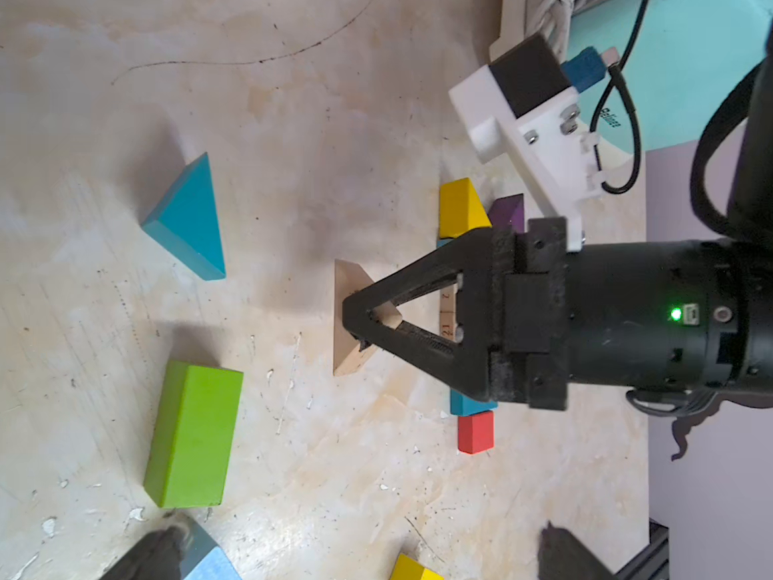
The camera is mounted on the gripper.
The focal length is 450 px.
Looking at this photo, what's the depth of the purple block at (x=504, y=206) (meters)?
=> 0.403
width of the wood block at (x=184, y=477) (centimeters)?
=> 3.7
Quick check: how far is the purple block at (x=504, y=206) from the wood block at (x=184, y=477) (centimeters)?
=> 33.3
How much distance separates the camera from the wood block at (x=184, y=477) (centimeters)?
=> 20.3
